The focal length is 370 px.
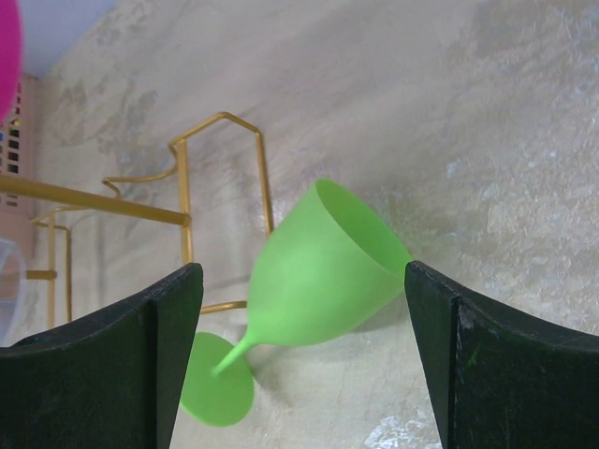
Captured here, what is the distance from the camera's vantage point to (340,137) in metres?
0.280

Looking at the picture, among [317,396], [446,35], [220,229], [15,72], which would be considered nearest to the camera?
[15,72]

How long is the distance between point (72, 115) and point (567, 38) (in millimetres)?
590

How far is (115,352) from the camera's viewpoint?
8.2cm

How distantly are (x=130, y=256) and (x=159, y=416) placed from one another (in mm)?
345

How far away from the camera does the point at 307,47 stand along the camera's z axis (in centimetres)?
30.8

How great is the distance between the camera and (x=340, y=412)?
25.5 cm

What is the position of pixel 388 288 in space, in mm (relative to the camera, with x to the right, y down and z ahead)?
(43, 31, 190)

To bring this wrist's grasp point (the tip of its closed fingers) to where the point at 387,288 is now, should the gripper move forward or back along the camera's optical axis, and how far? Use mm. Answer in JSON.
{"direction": "forward", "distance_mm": 40}

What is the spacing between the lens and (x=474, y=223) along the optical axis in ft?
0.729

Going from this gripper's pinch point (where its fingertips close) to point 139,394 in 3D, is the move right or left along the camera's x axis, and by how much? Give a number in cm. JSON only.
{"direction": "left", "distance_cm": 4.1}

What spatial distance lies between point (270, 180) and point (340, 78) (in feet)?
0.324

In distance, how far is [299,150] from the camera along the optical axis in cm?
30.1

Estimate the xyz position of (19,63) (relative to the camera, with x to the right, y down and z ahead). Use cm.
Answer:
(-15.1, -8.7, 19.1)

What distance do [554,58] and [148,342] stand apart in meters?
0.251

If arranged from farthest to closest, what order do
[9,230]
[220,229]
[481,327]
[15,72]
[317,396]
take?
[9,230], [220,229], [317,396], [15,72], [481,327]

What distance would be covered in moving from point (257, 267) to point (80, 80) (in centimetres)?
48.7

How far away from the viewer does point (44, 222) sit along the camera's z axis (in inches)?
21.32

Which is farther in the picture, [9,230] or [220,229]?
[9,230]

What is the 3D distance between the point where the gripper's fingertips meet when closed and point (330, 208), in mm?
70

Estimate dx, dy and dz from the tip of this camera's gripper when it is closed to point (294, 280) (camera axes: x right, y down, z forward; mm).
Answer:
(-5, 11, 48)

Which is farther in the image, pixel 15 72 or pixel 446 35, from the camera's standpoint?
pixel 446 35

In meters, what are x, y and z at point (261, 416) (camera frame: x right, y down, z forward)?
(-0.035, 0.149, 0.291)

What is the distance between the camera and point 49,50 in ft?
1.864

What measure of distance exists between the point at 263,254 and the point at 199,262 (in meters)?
0.148

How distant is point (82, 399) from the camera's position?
0.228 feet

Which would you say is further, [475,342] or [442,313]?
[442,313]
